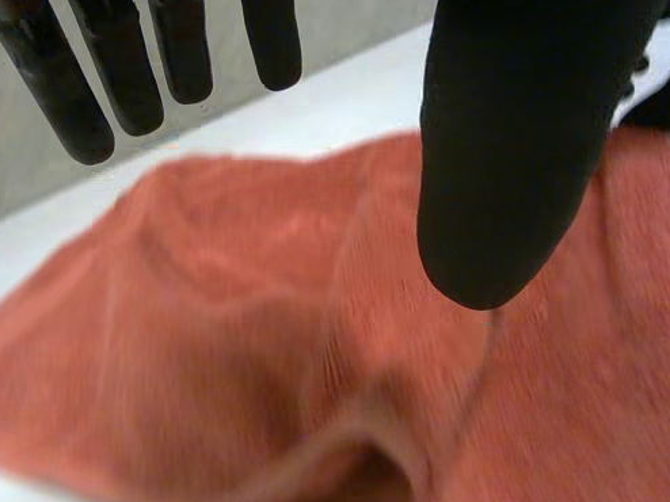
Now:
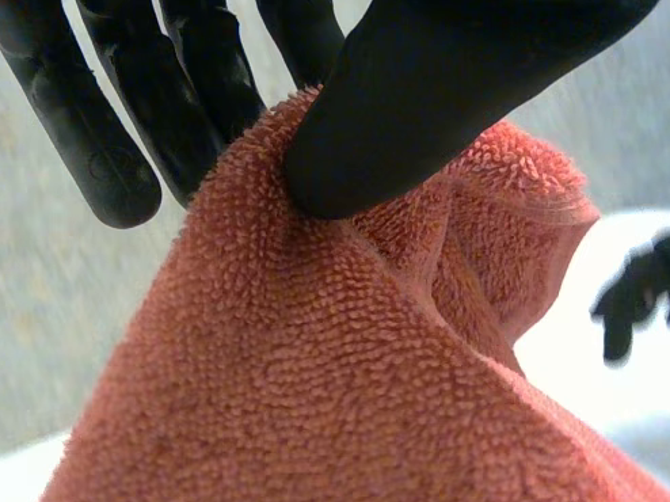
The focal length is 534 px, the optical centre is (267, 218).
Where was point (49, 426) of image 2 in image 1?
out of view
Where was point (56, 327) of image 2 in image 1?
out of view
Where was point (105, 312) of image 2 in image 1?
out of view
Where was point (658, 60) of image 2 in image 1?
out of view
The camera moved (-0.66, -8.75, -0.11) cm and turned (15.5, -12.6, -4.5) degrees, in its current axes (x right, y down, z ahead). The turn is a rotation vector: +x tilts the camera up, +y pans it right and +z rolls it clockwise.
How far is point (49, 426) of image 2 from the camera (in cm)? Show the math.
In image 1: out of view, so can't triangulate
Depth by eye: about 71.2 cm
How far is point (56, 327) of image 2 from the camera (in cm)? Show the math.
In image 1: out of view, so can't triangulate
Depth by eye: about 70.6 cm
